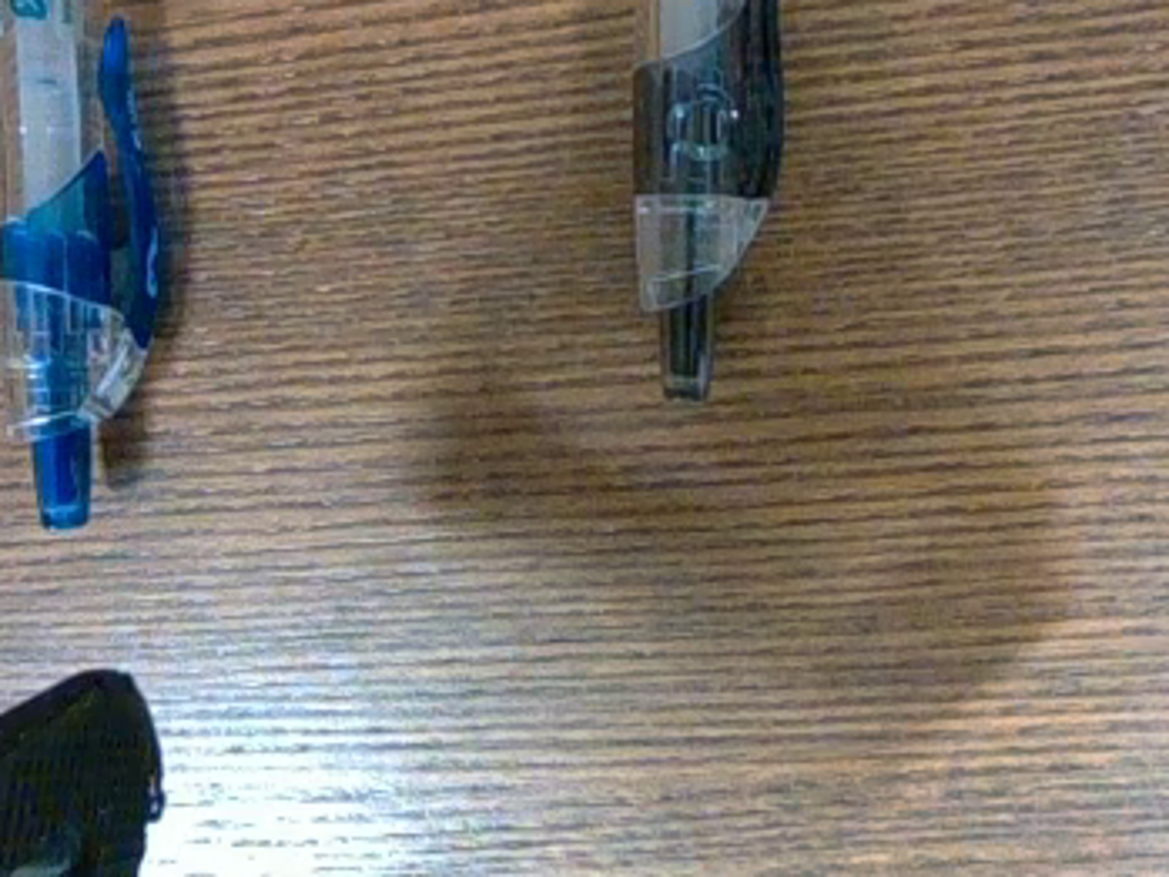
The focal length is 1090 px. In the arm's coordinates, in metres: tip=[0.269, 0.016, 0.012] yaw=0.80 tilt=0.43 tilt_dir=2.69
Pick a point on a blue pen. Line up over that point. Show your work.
Blue pen: at (72, 336)
Going straight down, the gripper lands at: (721, 646)
Offset right in the image ≈ -0.069 m
Offset up in the image ≈ 0.034 m
Image right, in the arm's axes = (cos(yaw), sin(yaw)) = (cos(0.80), sin(0.80)) = (0.697, 0.717)
Image up, in the arm's axes = (-sin(yaw), cos(yaw)) = (-0.717, 0.697)
Move = offset right × image right + offset up × image up = -0.069 × (0.697, 0.717) + 0.034 × (-0.717, 0.697) = (-0.072, -0.026) m
Goal = tip + move = (0.269, 0.016) + (-0.072, -0.026) = (0.197, -0.010) m
Distance to move = √((-0.072)² + (-0.026)²) = 0.077 m
Lined up before moving (within 0.02 m)? 0.077 ≥ 0.02, so no
